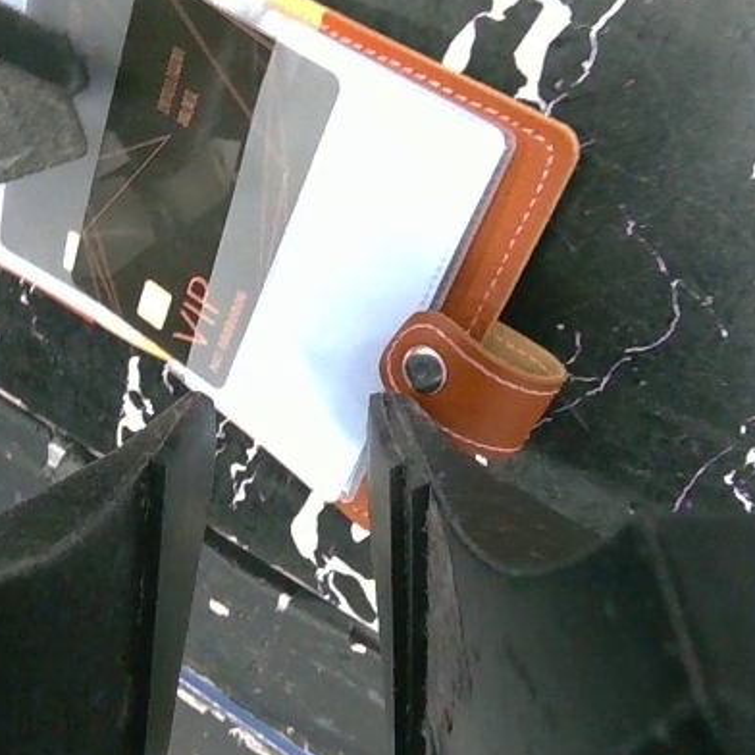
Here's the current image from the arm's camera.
right of the claw: the card holder at column 480, row 376? Return a boolean.
Answer:
true
